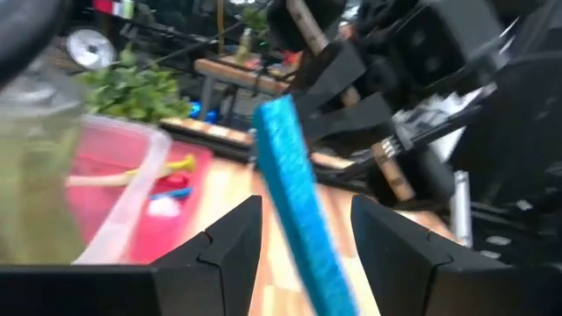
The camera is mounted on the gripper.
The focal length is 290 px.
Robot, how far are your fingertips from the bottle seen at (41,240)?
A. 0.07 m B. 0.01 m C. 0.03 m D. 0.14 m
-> D
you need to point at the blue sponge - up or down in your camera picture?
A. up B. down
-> A
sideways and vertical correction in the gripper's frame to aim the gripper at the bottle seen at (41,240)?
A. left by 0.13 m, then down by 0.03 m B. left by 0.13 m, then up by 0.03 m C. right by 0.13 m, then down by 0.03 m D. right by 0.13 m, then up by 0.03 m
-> A
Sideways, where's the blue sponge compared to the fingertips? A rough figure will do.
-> Left by 0.01 m.
